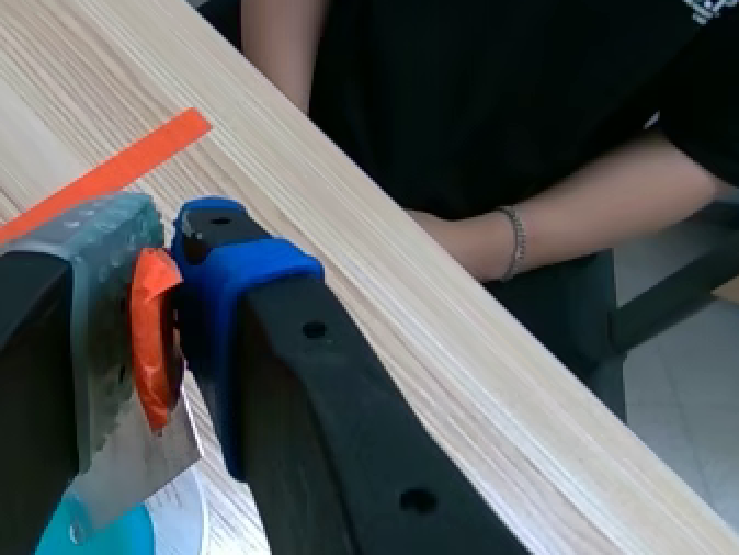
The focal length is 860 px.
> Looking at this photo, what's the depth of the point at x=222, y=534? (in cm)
42.9 cm.
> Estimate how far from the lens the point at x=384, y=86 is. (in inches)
28.3 in.
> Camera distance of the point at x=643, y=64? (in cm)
67.4 cm.
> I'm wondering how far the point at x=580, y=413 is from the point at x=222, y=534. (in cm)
25.0 cm.
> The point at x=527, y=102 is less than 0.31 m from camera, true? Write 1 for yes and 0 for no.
0
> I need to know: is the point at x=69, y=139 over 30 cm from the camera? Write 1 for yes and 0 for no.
1
